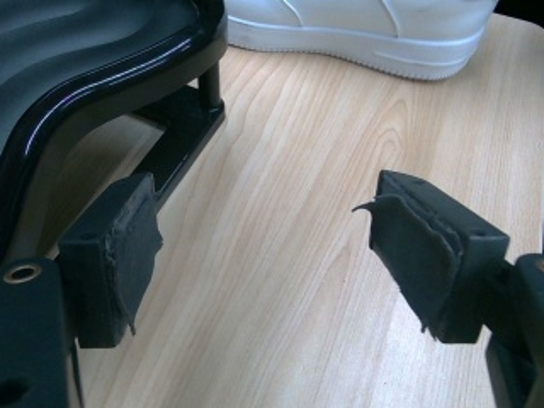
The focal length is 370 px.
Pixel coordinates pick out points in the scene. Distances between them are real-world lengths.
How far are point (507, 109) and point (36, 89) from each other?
0.36 metres

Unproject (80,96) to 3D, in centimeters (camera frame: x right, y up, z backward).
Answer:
(-8.4, 4.8, -15.5)

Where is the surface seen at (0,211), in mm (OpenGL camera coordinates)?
(-97, -3, -122)

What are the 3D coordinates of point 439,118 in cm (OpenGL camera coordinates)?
(14.0, 7.2, -32.2)

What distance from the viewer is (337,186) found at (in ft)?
0.90

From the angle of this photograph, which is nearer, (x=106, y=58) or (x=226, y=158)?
(x=106, y=58)

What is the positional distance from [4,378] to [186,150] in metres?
0.23

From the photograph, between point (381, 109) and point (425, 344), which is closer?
point (425, 344)

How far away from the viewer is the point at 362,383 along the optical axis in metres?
0.21

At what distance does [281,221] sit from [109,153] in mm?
141

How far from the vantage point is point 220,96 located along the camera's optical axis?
28.8 cm

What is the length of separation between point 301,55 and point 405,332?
25.4 cm

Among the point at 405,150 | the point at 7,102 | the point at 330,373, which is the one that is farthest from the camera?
the point at 405,150

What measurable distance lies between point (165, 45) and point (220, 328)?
0.516ft

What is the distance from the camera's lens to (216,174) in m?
0.27

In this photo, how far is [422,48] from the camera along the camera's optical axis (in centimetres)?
32.0

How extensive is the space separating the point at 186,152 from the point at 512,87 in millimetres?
300

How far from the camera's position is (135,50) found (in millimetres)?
174

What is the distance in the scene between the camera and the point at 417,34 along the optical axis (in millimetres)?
311

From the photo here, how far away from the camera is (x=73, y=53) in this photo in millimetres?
170

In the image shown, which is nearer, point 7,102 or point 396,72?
point 7,102

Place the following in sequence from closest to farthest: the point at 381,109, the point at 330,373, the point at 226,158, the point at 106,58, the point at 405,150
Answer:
1. the point at 106,58
2. the point at 330,373
3. the point at 226,158
4. the point at 405,150
5. the point at 381,109

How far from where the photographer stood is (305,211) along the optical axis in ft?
0.85
